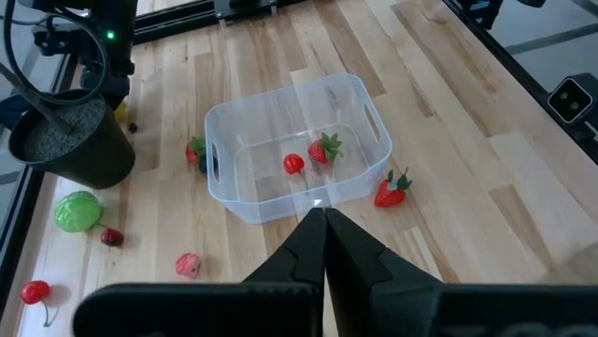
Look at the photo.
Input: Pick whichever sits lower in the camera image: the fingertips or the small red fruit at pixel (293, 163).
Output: the fingertips
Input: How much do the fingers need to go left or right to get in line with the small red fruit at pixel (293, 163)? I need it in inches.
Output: left 0.8 in
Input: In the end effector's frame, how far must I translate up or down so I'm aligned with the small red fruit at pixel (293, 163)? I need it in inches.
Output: down 2.6 in
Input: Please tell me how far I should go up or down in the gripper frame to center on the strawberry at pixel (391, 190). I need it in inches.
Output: down 3.3 in
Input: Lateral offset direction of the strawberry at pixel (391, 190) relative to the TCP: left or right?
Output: right
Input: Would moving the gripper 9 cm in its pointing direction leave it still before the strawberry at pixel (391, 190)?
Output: yep
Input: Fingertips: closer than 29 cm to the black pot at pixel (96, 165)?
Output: nope
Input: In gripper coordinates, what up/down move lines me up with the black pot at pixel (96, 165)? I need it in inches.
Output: down 2.7 in
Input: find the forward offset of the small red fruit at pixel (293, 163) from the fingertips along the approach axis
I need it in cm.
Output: 27.1 cm
